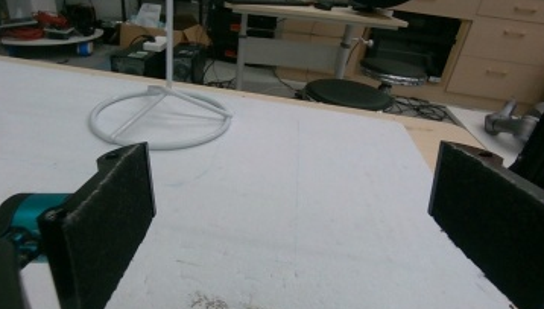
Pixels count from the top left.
Please tell me the depth of the surface at (487, 12) as seen from the camera.

about 224.0 centimeters

Tell me by how much the surface at (529, 60) is farther from the camera than the surface at (266, 47).

about 53.4 centimeters

What's the camera's distance to the surface at (134, 140)?

about 28.5 centimeters

